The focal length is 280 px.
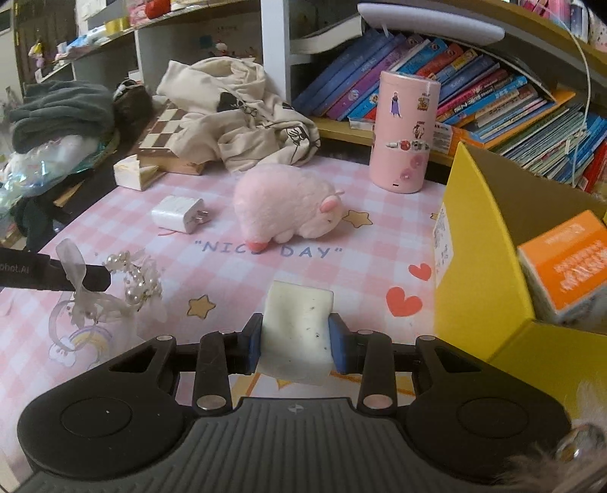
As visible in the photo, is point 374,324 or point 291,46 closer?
point 374,324

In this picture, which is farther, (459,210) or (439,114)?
(439,114)

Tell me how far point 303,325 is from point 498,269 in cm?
10.6

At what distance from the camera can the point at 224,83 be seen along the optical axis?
1.233 ft

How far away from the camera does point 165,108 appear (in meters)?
0.45

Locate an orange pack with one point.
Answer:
(565,269)

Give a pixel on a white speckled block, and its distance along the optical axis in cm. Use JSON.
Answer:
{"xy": [298, 330], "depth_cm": 12.4}

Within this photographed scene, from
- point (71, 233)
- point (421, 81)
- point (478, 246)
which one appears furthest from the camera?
point (71, 233)

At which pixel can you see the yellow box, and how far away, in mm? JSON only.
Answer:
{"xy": [486, 273], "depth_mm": 136}

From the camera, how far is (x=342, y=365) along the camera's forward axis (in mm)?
96

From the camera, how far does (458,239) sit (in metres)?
0.20

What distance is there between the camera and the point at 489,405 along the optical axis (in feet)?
0.15

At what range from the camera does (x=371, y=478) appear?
0.04 meters

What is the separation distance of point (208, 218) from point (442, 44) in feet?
1.53

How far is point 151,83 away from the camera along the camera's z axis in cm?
58.5

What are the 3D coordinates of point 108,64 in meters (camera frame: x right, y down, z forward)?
(-0.689, -0.700, 0.705)

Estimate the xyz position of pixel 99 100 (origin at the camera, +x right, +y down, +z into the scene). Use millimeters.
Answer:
(-362, -284, 378)

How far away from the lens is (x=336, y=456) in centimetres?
4.1

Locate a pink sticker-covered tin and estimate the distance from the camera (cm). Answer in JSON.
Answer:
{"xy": [404, 133], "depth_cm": 32.0}

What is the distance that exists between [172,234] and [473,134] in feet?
1.64
